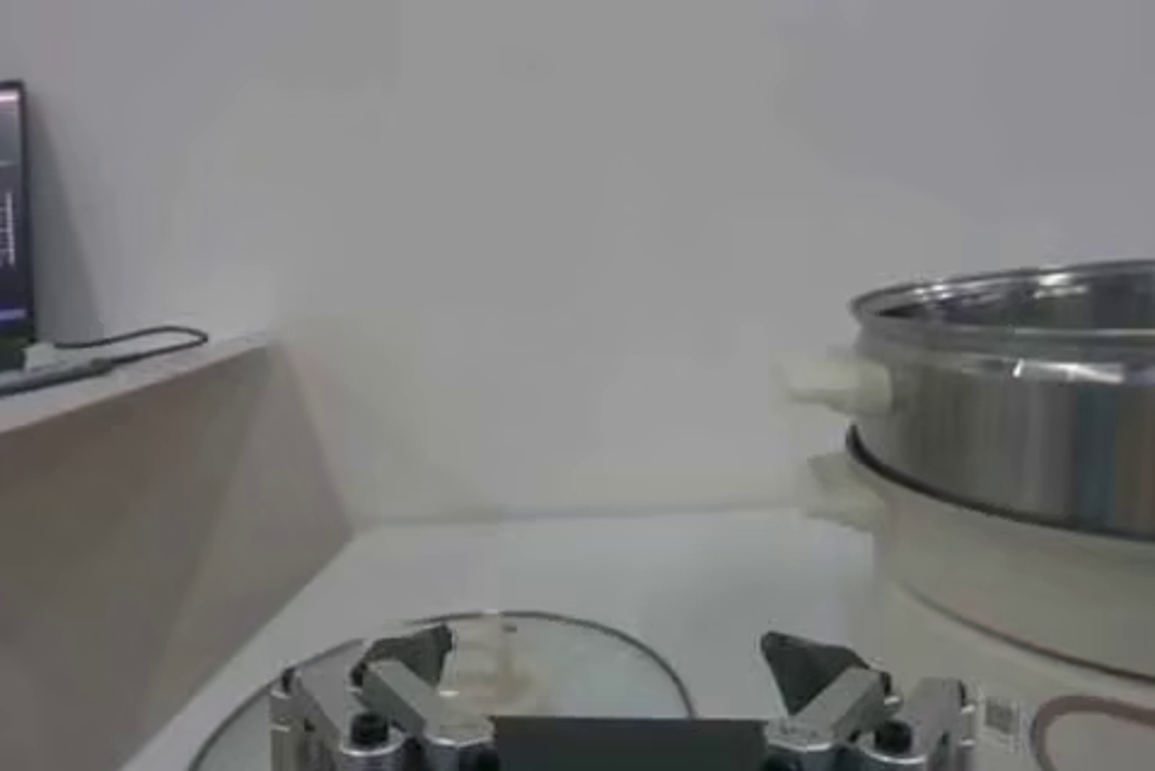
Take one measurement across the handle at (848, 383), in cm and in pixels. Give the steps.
Actual size ≈ 4.8 cm
Edge pixels: (784, 383), (890, 383)
Size in the image = 890 - 784 = 106 px
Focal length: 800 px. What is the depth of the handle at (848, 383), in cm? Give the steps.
Distance = focal length × actual size / size in the image = 800 × 4.8 / 106 = 36.2 cm
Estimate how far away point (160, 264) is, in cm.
75.5
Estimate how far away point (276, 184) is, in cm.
72.2
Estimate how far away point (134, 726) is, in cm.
91.7
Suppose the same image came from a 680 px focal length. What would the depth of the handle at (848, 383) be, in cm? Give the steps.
Distance = focal length × actual size / size in the image = 680 × 4.8 / 106 = 30.8 cm
